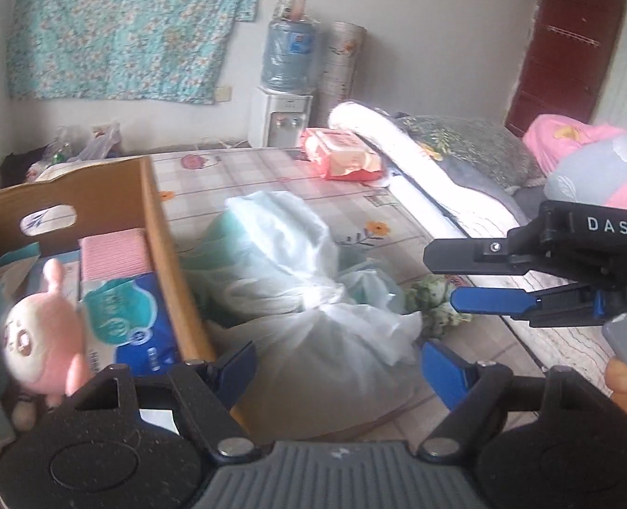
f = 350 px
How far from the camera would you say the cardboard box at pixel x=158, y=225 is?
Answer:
9.8 inches
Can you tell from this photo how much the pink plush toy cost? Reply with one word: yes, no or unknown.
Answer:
Unknown
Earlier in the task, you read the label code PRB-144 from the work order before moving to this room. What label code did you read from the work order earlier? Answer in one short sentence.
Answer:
The label code I read was PRB-144.
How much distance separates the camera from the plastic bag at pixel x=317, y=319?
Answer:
10.0 inches
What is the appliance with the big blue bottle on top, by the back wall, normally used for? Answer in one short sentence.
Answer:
It is normally used for dispensing drinking water.
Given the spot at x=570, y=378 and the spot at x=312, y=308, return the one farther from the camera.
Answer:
The spot at x=312, y=308
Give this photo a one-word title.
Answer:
Clutter
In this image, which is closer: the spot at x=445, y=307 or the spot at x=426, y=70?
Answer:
The spot at x=445, y=307
